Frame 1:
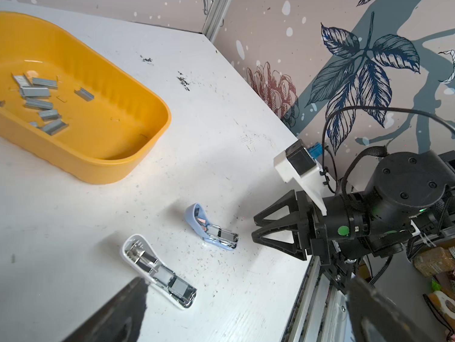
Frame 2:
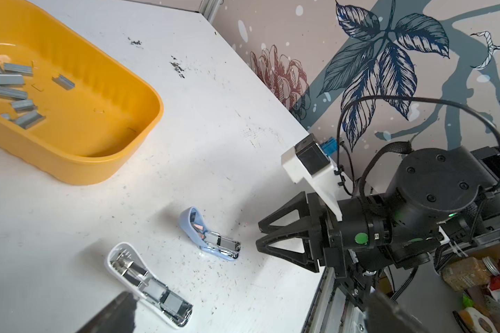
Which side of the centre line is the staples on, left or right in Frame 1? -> left
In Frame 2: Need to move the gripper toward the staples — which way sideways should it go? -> left
